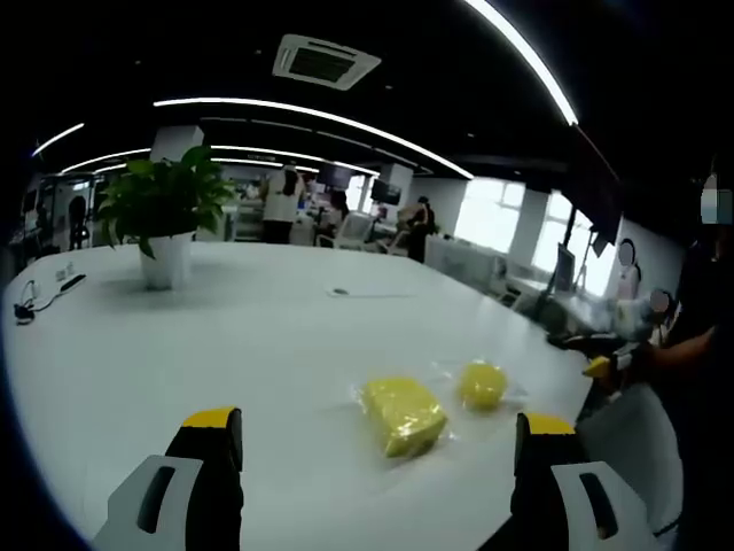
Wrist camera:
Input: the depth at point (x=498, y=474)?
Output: 201mm
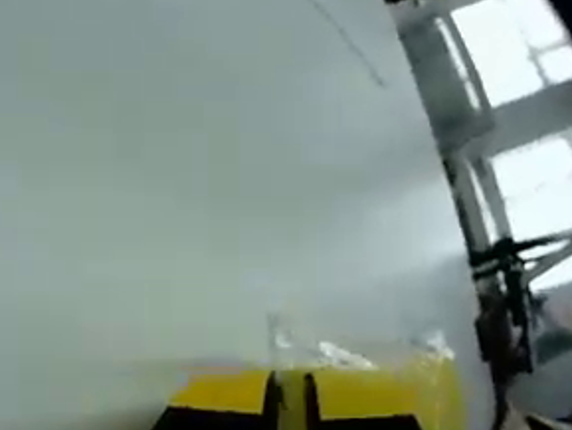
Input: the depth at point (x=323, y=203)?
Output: 266mm
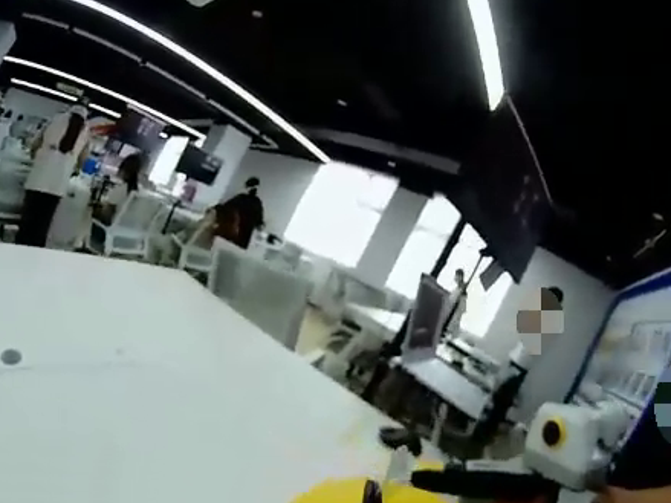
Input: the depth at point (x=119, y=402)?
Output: 333mm
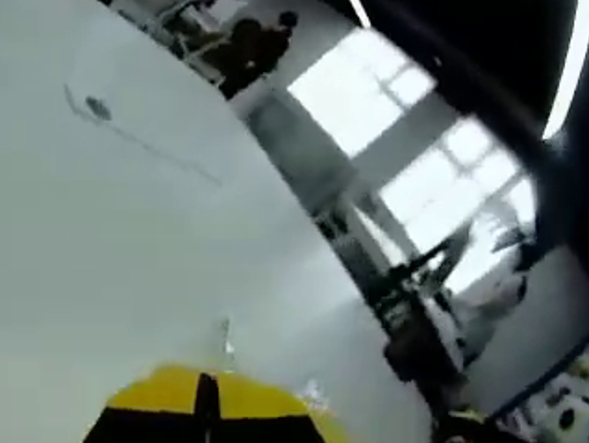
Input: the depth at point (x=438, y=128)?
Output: 4601mm
